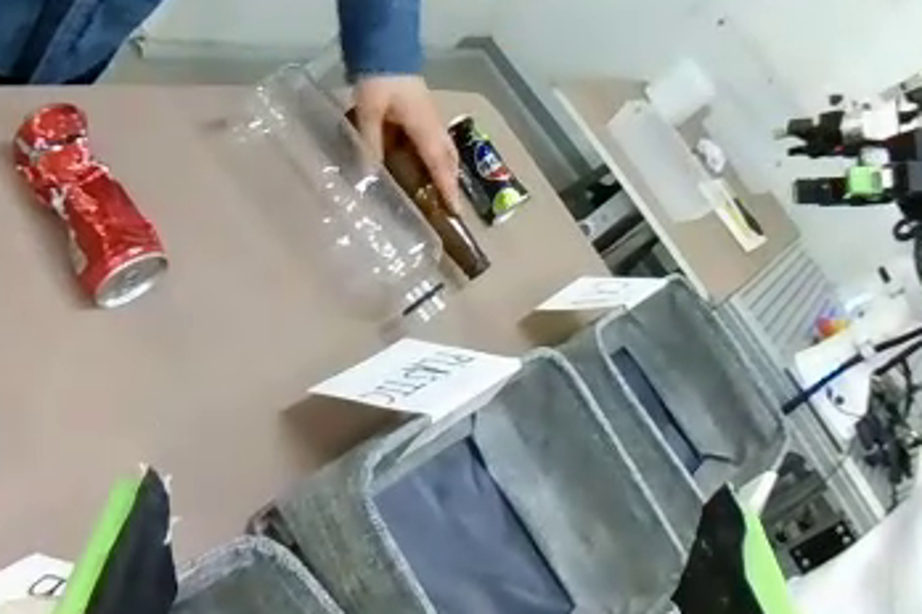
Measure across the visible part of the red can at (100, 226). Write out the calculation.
Real size ~ 13.7 cm
Endpoints: (38, 109), (137, 294)
Size in the image = sqrt((137 - 38)**2 + (294 - 109)**2) = 210 px
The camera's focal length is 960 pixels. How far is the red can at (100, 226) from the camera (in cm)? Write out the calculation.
Distance = focal length * real size / size in the image = 960 * 13.7 / 210 = 62.6 cm
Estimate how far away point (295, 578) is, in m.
0.449
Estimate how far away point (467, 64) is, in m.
3.773
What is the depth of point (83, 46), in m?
0.787
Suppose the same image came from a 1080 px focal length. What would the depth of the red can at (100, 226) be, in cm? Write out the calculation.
Distance = focal length * real size / size in the image = 1080 * 13.7 / 210 = 70.5 cm
